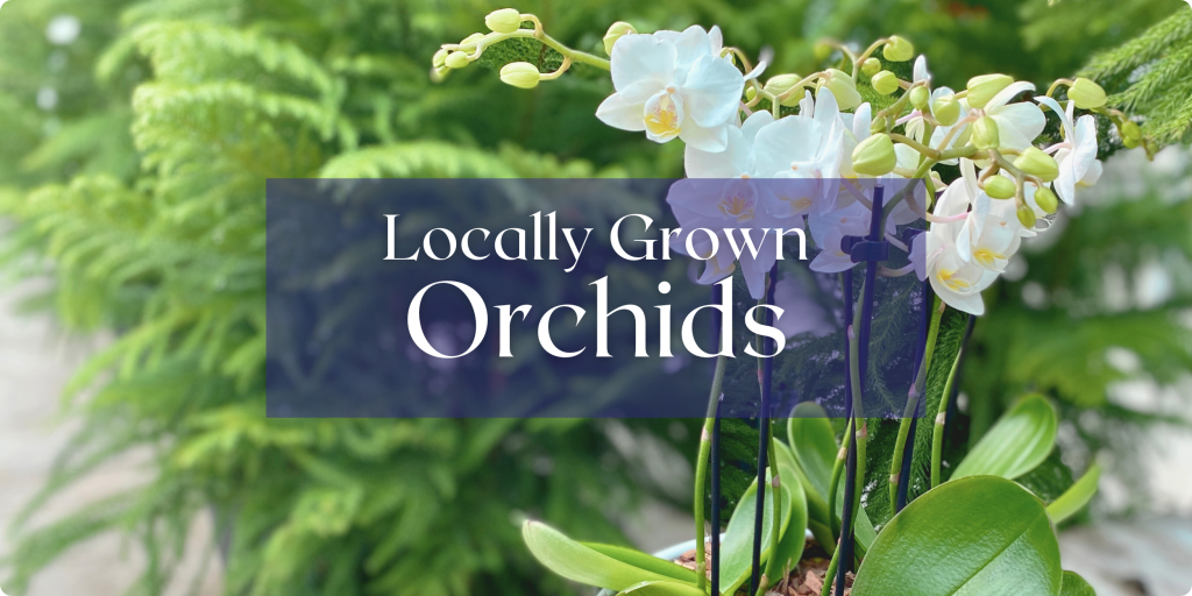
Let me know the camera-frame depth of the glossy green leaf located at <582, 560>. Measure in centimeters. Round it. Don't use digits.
forty-two centimetres
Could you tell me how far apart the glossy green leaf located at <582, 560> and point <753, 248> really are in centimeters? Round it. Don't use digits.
sixteen centimetres
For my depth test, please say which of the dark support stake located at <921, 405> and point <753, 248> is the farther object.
the dark support stake located at <921, 405>
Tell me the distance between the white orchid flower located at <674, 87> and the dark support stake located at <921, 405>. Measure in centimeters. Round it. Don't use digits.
twenty-one centimetres
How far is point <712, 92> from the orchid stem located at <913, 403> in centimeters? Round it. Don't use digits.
seventeen centimetres
